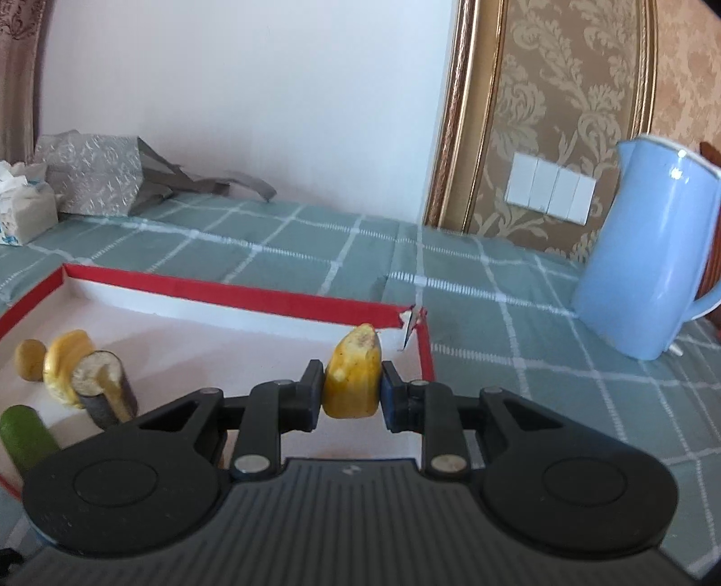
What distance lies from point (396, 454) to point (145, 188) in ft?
1.546

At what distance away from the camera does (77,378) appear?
13.4cm

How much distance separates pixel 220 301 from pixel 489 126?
486 millimetres

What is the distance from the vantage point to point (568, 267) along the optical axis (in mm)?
444

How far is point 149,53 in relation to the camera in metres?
0.558

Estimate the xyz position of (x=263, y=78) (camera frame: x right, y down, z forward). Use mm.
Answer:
(-174, -420, 575)

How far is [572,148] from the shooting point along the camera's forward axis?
461 mm

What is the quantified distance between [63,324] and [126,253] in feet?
0.466

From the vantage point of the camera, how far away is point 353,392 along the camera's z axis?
0.394ft

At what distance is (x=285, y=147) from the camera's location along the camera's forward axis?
25.12 inches

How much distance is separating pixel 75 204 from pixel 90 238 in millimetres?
116

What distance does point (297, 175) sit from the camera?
0.661 metres

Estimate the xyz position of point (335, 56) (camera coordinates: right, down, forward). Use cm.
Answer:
(-2.6, -43.9, 53.8)

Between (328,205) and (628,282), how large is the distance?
560mm

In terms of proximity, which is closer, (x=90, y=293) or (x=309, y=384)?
(x=309, y=384)

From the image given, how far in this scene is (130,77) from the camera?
591 millimetres

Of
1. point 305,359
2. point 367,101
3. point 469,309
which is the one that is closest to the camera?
point 305,359

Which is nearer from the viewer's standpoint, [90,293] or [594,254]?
[90,293]

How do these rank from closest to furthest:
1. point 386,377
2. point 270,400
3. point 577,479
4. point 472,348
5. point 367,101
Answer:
point 577,479 < point 270,400 < point 386,377 < point 472,348 < point 367,101

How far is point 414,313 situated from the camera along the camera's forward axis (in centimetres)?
23.1

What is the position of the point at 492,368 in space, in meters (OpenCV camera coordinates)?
(0.113, 0.066, 0.245)

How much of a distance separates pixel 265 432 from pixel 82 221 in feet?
1.739

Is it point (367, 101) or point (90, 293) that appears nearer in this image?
point (90, 293)
